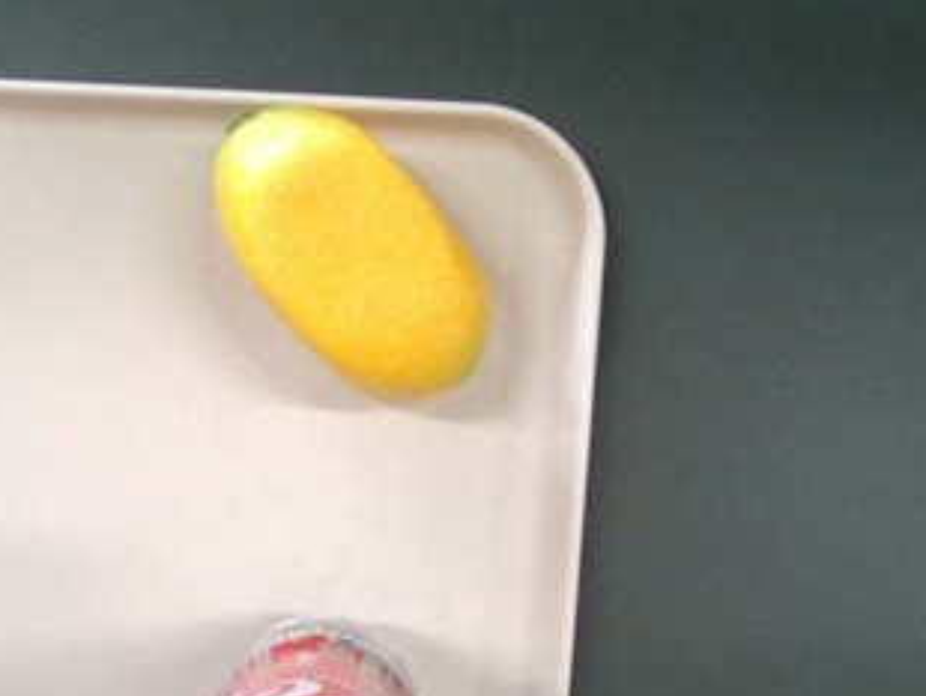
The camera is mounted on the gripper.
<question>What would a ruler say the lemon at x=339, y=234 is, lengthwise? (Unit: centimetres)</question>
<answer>close to 8.3 centimetres</answer>
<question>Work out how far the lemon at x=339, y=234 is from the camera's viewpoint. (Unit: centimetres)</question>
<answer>I'd say 27.3 centimetres.</answer>
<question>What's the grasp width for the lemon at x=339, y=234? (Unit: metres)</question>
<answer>The lemon at x=339, y=234: about 0.045 metres.</answer>
